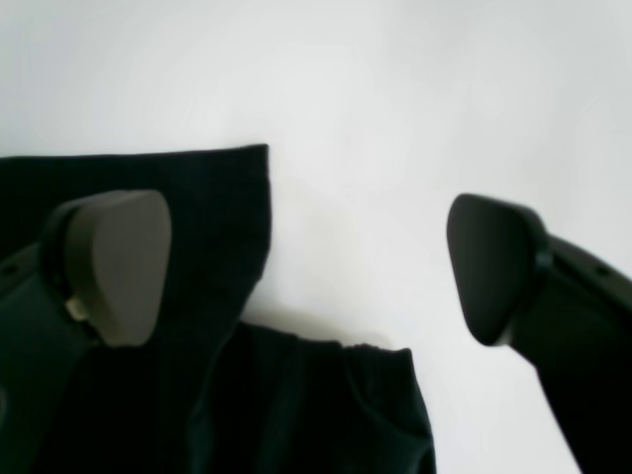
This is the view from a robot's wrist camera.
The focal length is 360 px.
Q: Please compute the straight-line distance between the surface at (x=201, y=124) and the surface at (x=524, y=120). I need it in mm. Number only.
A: 202
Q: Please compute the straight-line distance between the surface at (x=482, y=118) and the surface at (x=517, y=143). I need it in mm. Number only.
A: 26
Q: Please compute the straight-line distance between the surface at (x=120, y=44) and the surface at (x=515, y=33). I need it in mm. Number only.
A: 257
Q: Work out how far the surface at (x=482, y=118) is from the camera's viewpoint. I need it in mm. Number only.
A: 226
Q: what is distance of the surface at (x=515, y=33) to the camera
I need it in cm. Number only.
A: 23.2
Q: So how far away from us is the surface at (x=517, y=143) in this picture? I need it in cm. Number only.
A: 22.4
